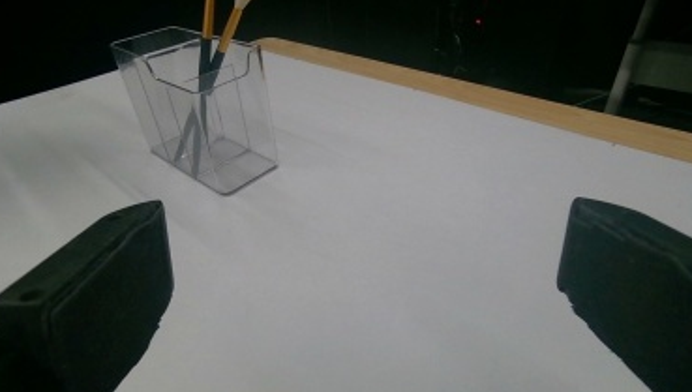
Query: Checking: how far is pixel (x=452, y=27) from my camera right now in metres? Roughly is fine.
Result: 1.79 m
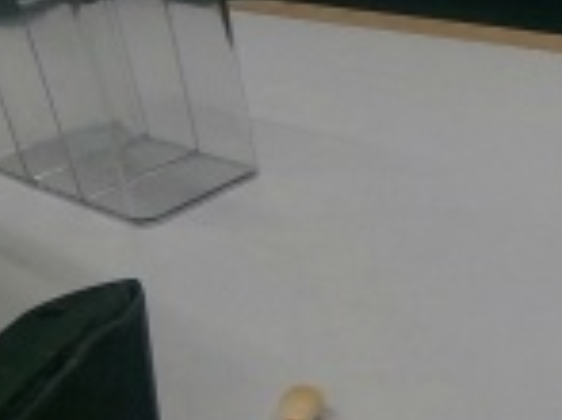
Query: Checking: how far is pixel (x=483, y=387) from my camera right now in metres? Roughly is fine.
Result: 0.21 m
